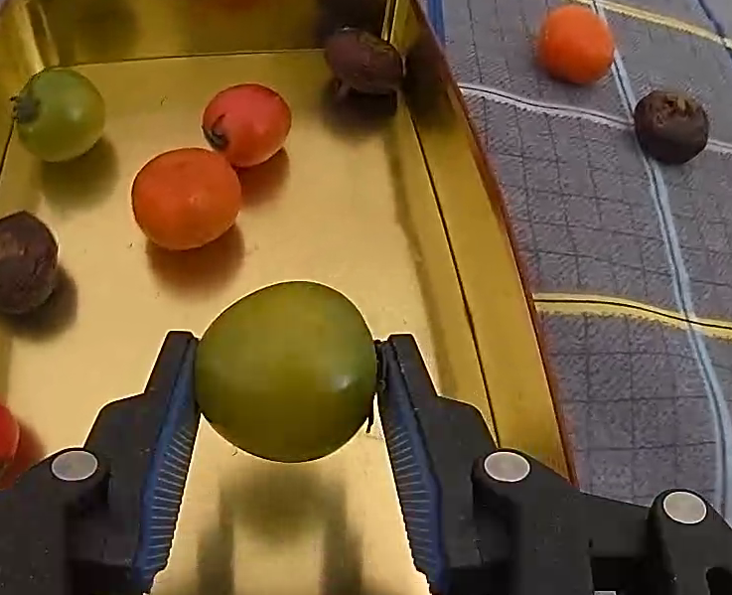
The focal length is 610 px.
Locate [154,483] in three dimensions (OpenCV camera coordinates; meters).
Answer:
(-0.029, 0.028, 0.081)

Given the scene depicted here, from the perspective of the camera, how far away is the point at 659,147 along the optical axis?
25.8 cm

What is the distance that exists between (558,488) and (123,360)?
15.0 centimetres

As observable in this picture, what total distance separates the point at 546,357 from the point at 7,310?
0.546 feet

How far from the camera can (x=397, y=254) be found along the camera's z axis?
0.724ft

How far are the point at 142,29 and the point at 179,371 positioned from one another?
0.196 metres

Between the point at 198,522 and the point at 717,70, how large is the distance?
36.7cm

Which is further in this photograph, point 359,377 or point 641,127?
point 641,127

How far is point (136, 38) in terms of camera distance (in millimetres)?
240

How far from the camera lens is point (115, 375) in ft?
0.604

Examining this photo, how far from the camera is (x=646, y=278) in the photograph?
230 millimetres

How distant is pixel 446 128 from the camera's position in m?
0.210

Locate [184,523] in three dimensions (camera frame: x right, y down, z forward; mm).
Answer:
(-51, 69, 166)

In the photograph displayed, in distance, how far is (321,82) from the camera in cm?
25.8

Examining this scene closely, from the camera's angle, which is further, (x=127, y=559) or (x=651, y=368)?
(x=651, y=368)

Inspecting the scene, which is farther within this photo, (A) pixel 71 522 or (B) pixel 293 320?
(B) pixel 293 320

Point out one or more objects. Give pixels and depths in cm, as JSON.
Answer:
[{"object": "dark brown fruit", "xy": [13, 262], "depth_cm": 17.3}, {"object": "loose brown fruit", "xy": [672, 125], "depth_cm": 25.1}, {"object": "green fruit", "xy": [287, 369], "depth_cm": 10.5}, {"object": "orange fruit", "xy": [185, 197], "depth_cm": 18.7}, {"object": "checked table", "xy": [729, 254], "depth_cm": 24.3}, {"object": "gold tin", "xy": [494, 213], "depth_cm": 17.8}]

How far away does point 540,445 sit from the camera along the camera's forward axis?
15.2 cm
